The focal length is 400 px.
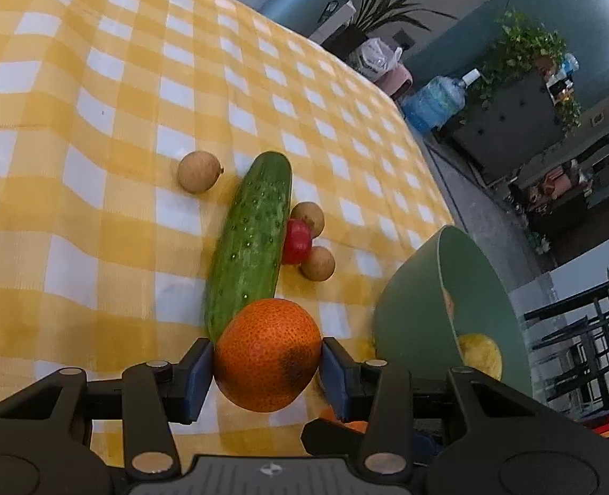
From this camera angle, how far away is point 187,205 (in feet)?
0.764

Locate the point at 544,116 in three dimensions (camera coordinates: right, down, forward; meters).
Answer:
(1.932, -1.039, 2.621)

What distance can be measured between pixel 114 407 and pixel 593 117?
4.556 m

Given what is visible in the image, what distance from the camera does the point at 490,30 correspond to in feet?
6.953

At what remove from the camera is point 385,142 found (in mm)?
550

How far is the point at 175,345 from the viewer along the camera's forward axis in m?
0.185

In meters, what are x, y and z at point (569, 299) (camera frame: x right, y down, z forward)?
(1.817, 0.340, 2.252)

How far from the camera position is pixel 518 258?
3139 mm

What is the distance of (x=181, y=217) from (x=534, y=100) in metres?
3.059

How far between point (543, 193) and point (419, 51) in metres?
2.878

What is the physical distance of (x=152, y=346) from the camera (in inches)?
6.88

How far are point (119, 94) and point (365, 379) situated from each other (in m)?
0.237

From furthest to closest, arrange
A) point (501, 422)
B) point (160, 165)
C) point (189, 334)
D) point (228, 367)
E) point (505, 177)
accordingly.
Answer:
1. point (505, 177)
2. point (160, 165)
3. point (189, 334)
4. point (228, 367)
5. point (501, 422)

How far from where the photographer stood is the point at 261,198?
0.235 metres

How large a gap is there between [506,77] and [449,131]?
0.593 metres

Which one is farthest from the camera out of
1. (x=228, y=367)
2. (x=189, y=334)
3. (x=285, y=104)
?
(x=285, y=104)

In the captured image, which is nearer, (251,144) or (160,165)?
(160,165)

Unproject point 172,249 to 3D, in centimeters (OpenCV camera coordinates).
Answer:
(-7.2, 0.1, 21.1)

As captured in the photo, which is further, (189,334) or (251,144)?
(251,144)

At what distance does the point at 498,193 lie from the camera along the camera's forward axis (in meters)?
3.539

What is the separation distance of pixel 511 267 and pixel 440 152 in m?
1.046

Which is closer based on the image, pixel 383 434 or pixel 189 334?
pixel 383 434

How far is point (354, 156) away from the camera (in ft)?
1.452
